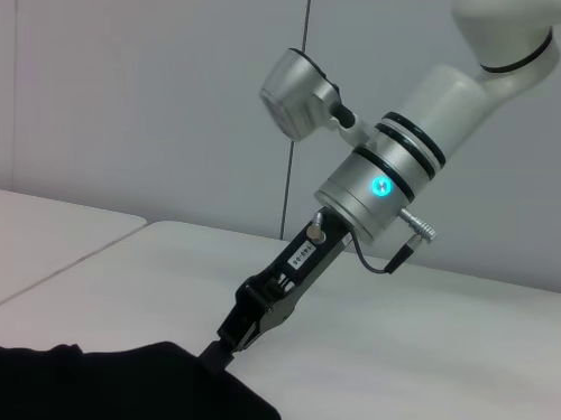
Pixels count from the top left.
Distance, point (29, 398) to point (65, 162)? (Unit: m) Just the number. 0.50
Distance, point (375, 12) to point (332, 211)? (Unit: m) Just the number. 0.38
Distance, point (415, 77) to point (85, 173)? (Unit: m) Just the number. 0.44
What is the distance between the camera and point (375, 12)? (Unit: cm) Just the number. 77
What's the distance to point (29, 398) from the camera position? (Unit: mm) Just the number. 443
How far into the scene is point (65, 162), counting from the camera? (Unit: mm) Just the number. 898
